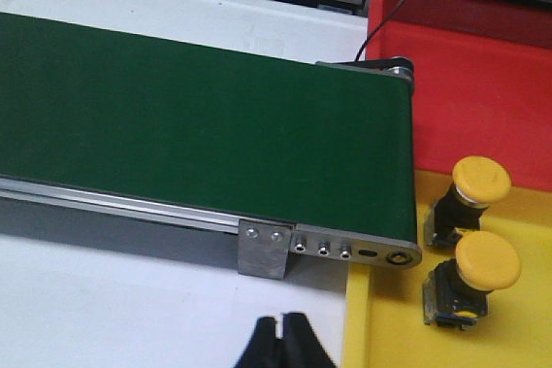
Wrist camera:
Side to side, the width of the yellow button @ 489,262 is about 4 centimeters.
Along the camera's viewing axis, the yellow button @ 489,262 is 28 centimeters out.
